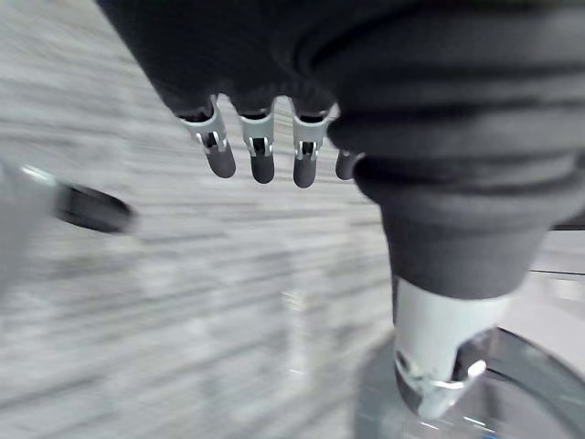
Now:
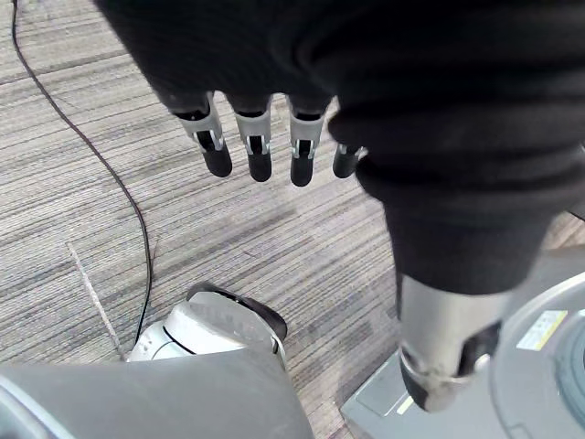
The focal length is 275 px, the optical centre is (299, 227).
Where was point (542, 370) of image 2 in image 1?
hidden
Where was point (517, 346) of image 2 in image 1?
hidden
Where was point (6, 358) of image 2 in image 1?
out of view
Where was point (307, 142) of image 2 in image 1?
on the gripper
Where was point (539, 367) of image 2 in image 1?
hidden
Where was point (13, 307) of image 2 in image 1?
out of view
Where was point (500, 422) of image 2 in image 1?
hidden
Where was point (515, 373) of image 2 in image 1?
hidden
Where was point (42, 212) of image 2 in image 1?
out of view
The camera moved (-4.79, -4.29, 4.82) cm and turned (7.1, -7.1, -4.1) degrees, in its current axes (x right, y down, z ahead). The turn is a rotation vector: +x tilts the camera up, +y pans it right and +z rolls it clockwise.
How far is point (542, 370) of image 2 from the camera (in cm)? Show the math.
Match in image 1: hidden, so can't triangulate
Depth: about 34.0 cm
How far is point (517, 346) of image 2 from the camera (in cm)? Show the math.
Match in image 1: hidden, so can't triangulate
Depth: about 39.3 cm
